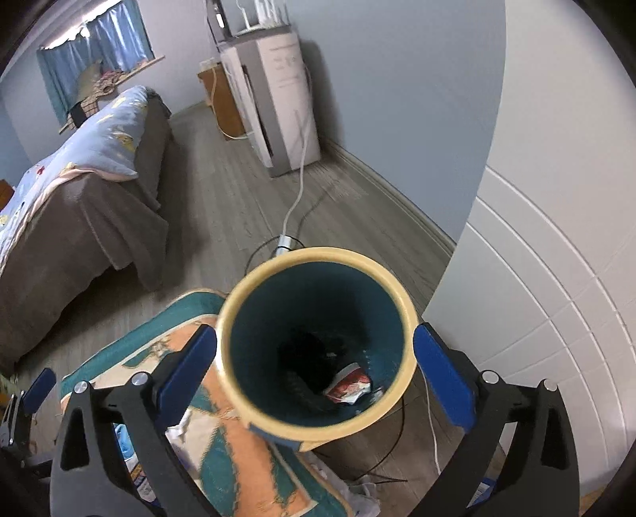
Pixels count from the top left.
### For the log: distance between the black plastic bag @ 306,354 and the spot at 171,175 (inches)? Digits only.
53.3

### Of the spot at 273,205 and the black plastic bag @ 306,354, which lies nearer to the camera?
black plastic bag @ 306,354

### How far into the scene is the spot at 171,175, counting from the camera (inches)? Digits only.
48.5

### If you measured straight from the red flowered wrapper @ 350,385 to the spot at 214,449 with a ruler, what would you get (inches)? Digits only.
10.4

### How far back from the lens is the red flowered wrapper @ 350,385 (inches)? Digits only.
16.0

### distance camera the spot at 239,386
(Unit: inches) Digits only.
10.3

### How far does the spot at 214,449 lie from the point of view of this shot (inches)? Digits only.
8.9

